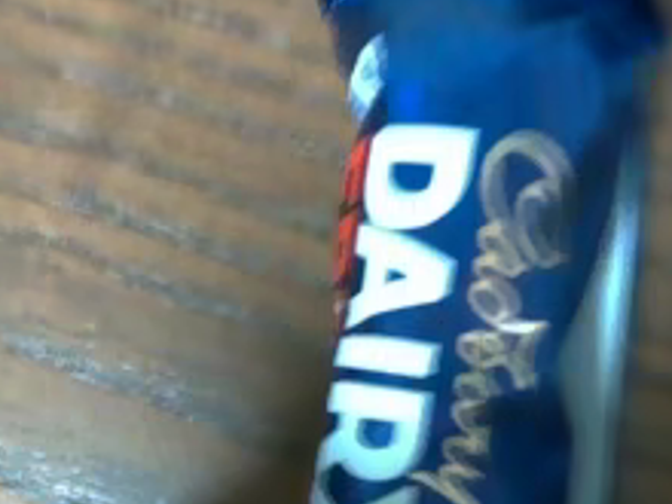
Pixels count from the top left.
Query: distance camera the spot at (539, 264)
Round it. Don't use digits.
Result: Nine centimetres.
Query: Estimate the true distance between the spot at (227, 53) and the spot at (395, 316). Round it. Don't use digits.
Result: Five centimetres.
Query: Find the distance between the spot at (392, 114) and the spot at (539, 264). Round it. Don't use digits.
Result: Two centimetres.
Query: Tell me if the spot at (154, 432) is beyond 5 centimetres from the camera. (Y/N)
Result: Y.
Query: What's the distance between the spot at (154, 432) and the spot at (560, 297)? Round it. Don't use digits.
Result: Five centimetres.
Query: Is the spot at (395, 316) more than 10 centimetres from where the picture was taken? (Y/N)
Result: N.
Query: What's the z-distance of the spot at (163, 487) from the camera? Round it. Don't use digits.
Result: Eleven centimetres.
Query: Depth to the spot at (392, 114), please. Round it. Don't use digits.
Result: Nine centimetres.
